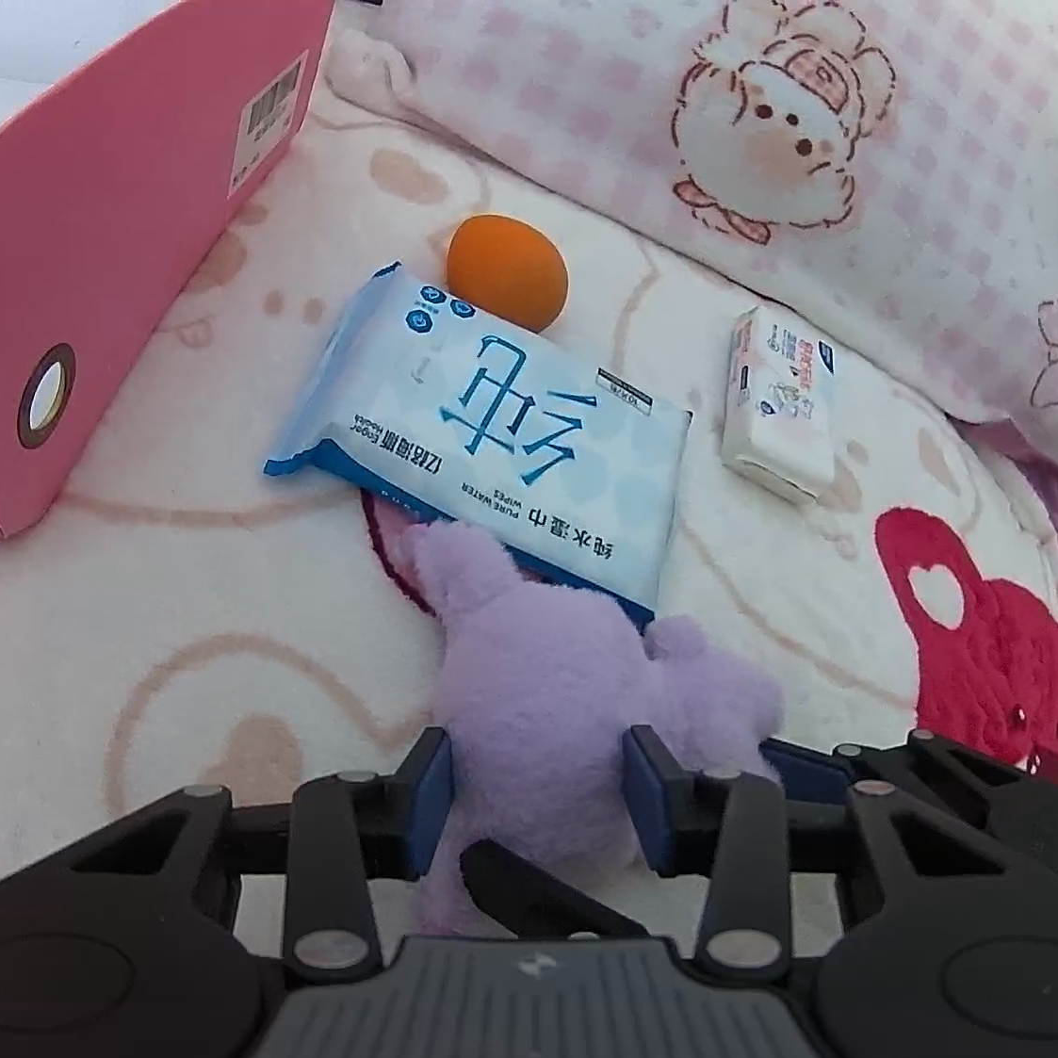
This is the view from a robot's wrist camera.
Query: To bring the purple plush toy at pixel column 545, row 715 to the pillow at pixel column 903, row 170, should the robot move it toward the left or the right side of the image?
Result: right
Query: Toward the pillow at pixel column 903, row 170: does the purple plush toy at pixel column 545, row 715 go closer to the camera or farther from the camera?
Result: farther
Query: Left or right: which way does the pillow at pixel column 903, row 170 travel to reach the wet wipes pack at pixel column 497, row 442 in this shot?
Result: left
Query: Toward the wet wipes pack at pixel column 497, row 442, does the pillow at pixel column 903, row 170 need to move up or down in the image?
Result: down
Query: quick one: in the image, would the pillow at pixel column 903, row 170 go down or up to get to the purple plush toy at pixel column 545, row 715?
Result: down
